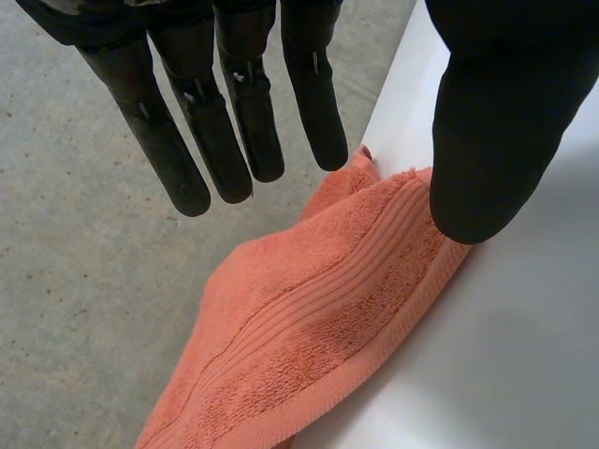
Guess how far the spot at pixel x=61, y=304 is from the lens.
Maybe 371 millimeters.
How far into the scene is the spot at pixel x=524, y=225, counting from the camera?
Maybe 121 millimeters.
Which sits closer to the camera, the spot at pixel x=395, y=78 or the spot at pixel x=34, y=240, in this frame?
Going with the spot at pixel x=34, y=240.
Quick one: depth of the spot at pixel x=21, y=383?
Somewhere near 349 millimeters.
distance the spot at pixel x=554, y=251 and the spot at pixel x=21, y=383
Straight line: 443 millimeters.
Depth comparison between the spot at pixel x=365, y=106 and the spot at pixel x=554, y=251: which is farther?
The spot at pixel x=365, y=106, it's more distant.
Can you estimate how far the spot at pixel x=61, y=304 is from the spot at pixel x=34, y=240?
Looks like 73 millimeters.
